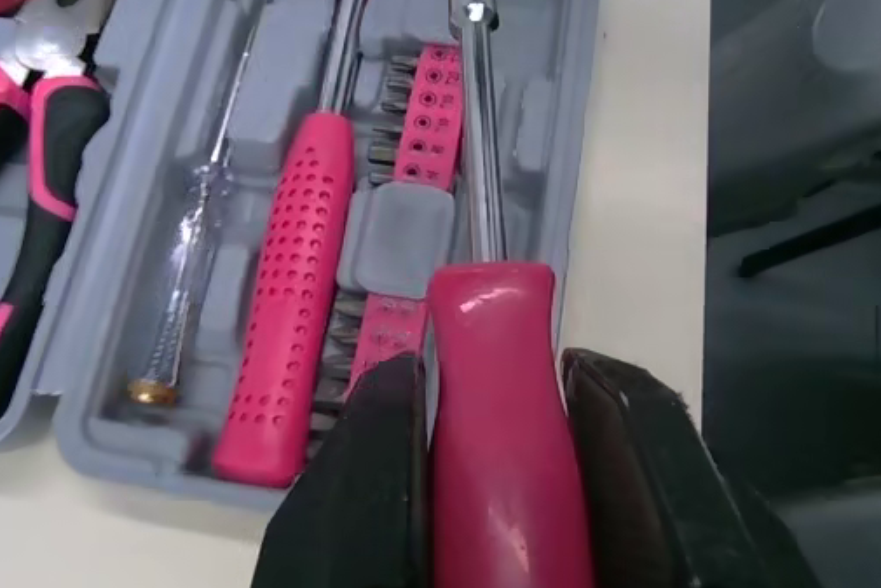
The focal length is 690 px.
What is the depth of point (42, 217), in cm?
18.5
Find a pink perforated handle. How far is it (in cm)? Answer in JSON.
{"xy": [262, 445], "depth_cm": 16.4}
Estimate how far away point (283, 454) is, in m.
0.164
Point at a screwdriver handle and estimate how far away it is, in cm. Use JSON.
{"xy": [72, 103], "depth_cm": 19.4}
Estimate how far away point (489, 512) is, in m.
0.072
